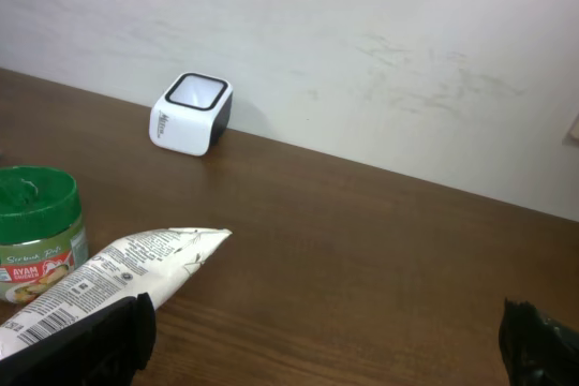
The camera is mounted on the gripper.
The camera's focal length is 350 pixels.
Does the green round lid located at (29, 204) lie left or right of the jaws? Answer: Left for the green round lid located at (29, 204).
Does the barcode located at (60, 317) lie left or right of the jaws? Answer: Left for the barcode located at (60, 317).
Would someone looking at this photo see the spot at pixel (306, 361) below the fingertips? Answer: Yes.
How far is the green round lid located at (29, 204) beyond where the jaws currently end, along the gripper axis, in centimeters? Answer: 13.4 cm along the approach axis.
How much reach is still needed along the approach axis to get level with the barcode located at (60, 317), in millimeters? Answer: I'd say 85 mm.
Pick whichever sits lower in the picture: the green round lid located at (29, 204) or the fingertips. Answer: In the picture, the fingertips appear lower than the green round lid located at (29, 204).
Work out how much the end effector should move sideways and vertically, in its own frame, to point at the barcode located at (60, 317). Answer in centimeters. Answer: You'd move 15.6 cm left and 8.5 cm down.
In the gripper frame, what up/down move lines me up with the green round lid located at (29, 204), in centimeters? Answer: Go 3.3 cm down.
